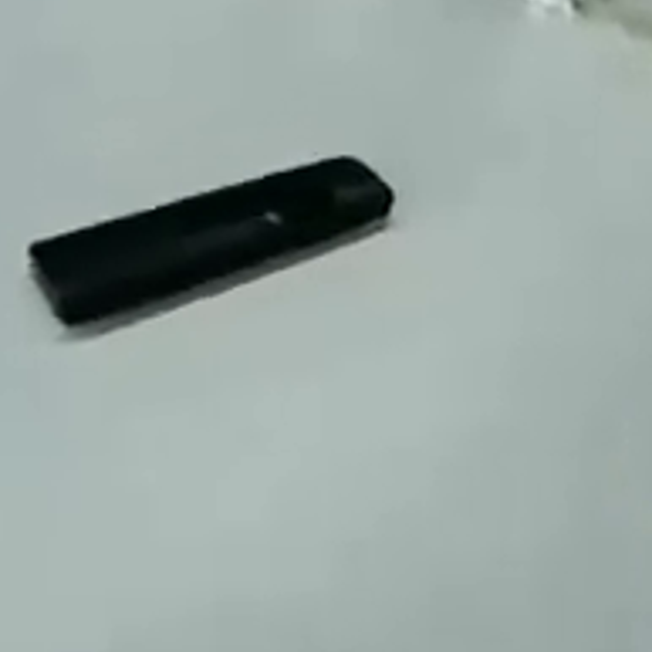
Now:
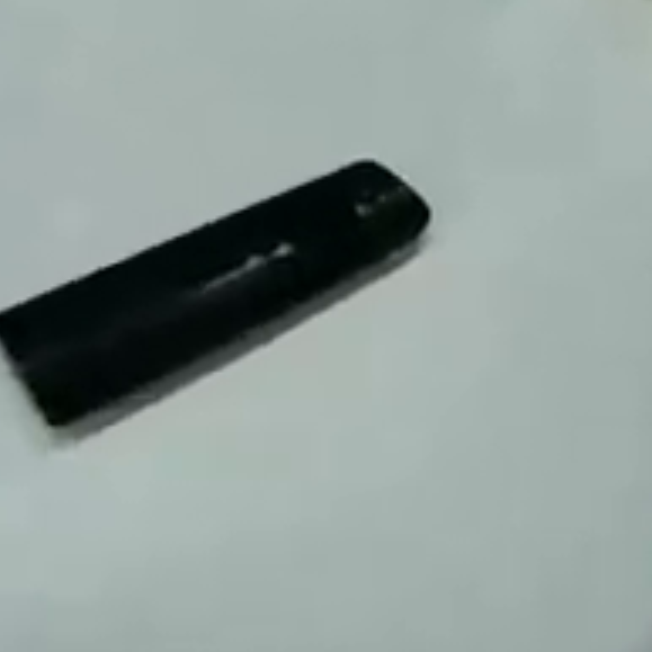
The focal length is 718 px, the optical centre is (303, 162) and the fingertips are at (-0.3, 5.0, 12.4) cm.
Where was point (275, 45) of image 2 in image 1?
[285, 70]
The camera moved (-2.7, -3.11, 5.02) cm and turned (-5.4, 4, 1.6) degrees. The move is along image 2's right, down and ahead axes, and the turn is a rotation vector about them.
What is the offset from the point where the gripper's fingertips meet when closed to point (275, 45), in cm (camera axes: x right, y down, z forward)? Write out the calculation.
Match in image 1: (285, 70)
Lens distortion: small
Without the rotation = (285, 70) rotated by (5.4, -4, -1.6) degrees = (230, 1)
Disparity in x = 230 − 275 = -45 px
Pixels from centre = 230 − 303 = -73 px
Depth = (focal length × move right − pixels from centre × move ahead) ÷ disparity = (718 × (-2.7) − (-73) × 5.02) ÷ (-45) = (-1938.6 − (-366.46)) ÷ (-45) = -1572.14 ÷ (-45) = 34.9 cm
Right of the camera = (x − centre x) × depth ÷ focal length = (275 − 303) × 34.9 ÷ 718 = -1.4 cm
Down from the camera = (y − centre y) × depth ÷ focal length = (45 − 162) × 34.9 ÷ 718 = -5.7 cm
From the fingertips = (right, down, depth) − fingertips = (-1.4, -5.7, 34.9) − (-0.3, 5.0, 12.4) = (-1.1, -10.7, 22.5) cm
Would the fingertips close on that exact spot? no
